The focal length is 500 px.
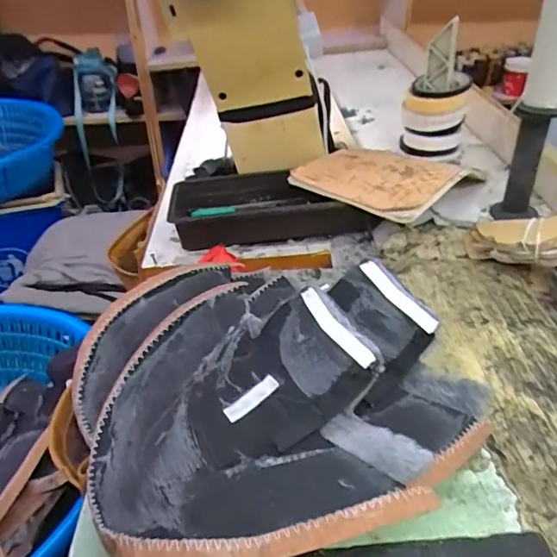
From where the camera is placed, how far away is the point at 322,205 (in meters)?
0.632

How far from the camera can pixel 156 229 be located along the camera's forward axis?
70.1 centimetres

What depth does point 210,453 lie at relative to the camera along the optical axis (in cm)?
34.5

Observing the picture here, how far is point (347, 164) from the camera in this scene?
2.251 ft

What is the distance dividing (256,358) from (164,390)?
3.00 inches

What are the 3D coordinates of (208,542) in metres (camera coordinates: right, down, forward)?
(-0.042, 0.157, 0.294)

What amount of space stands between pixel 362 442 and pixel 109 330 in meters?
0.240

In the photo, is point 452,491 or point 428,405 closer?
point 452,491

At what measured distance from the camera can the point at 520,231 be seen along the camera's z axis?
1.813 ft

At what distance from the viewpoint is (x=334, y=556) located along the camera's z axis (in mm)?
304

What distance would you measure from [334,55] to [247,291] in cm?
110.4

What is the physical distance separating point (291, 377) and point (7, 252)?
4.561 ft

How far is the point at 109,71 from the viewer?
6.016 ft

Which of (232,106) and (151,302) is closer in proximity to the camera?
(151,302)

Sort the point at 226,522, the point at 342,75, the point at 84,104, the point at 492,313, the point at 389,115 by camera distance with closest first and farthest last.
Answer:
the point at 226,522, the point at 492,313, the point at 389,115, the point at 342,75, the point at 84,104

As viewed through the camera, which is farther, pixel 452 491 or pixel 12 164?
pixel 12 164

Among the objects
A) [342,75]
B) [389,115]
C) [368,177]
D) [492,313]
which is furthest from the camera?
[342,75]

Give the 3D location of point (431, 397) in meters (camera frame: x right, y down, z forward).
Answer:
(0.127, 0.099, 0.411)

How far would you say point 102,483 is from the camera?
349mm

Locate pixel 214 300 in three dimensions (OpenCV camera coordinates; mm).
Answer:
(-57, 20, 442)

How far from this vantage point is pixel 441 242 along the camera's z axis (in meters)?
0.627

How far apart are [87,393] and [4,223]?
1.234m

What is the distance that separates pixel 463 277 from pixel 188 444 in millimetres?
378
